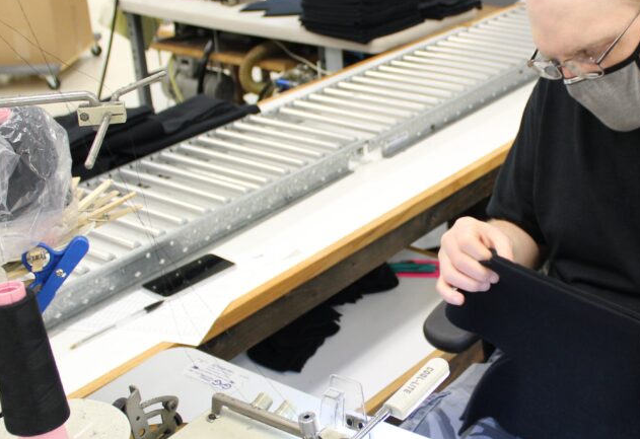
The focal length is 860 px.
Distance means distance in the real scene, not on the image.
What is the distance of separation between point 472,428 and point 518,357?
0.16m

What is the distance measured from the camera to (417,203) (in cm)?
178

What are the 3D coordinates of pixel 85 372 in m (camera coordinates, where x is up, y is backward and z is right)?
(-0.23, -1.32, -0.36)

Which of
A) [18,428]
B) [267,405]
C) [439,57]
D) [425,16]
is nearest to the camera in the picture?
[18,428]

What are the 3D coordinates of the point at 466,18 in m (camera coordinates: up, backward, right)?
(0.74, -3.16, 0.54)

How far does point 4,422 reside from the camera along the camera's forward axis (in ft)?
2.71

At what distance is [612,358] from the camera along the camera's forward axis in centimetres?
107

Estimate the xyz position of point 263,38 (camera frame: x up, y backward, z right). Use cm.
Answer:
(70, -334, -22)

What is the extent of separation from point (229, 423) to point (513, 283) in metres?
0.42

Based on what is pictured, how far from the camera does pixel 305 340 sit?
5.86ft

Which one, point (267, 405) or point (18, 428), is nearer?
point (18, 428)

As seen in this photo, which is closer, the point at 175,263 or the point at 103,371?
the point at 103,371

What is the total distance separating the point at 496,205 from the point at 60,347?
0.77m

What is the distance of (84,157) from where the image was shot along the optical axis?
1751mm

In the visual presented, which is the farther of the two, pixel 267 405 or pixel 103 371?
pixel 103 371

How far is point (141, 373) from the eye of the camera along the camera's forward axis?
1278 millimetres

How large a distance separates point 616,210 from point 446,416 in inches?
16.6

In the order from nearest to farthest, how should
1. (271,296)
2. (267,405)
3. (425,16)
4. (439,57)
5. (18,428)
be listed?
(18,428)
(267,405)
(271,296)
(439,57)
(425,16)

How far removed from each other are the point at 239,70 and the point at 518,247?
203 cm

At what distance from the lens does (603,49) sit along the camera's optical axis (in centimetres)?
114

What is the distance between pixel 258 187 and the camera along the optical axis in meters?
1.74

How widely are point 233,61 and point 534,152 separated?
2.07 metres

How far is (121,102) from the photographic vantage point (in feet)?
3.36
